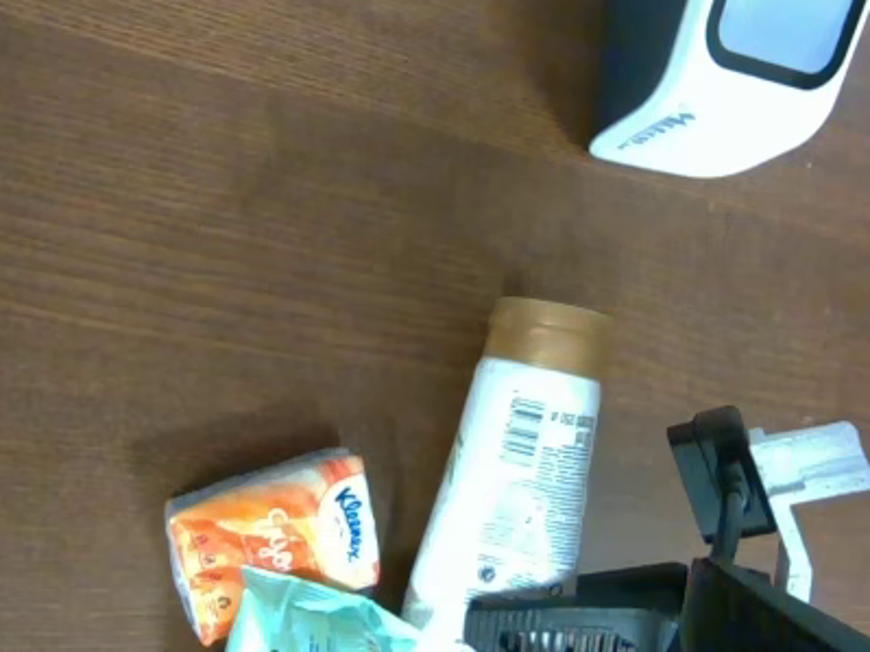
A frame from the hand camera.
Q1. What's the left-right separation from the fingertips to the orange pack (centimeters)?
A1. Left 2.0cm.

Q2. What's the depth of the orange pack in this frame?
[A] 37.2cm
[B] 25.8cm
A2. B

